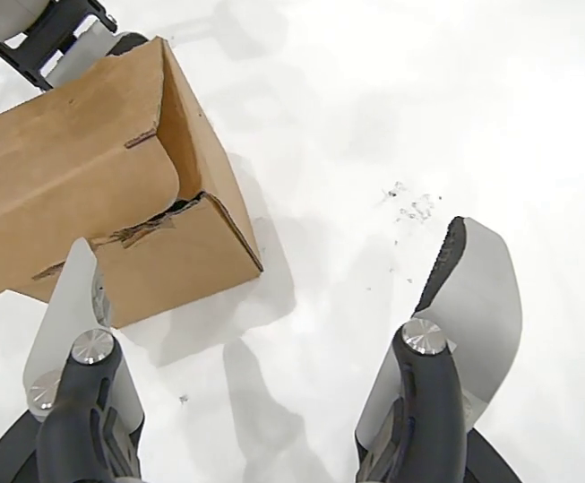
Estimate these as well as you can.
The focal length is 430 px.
Operator: Next, the distance between the spot at (20, 173) and the spot at (27, 27).
(A) 8.6 cm (B) 4.8 cm
Robot: (A)
Operator: Range to the spot at (27, 27)?
(A) 5.9 cm (B) 31.5 cm (C) 10.4 cm (D) 18.1 cm
Robot: (D)
Operator: Between the spot at (142, 385) and the spot at (167, 291), what's the distance?
(A) 12.0 cm (B) 7.5 cm (C) 4.7 cm
Robot: (C)
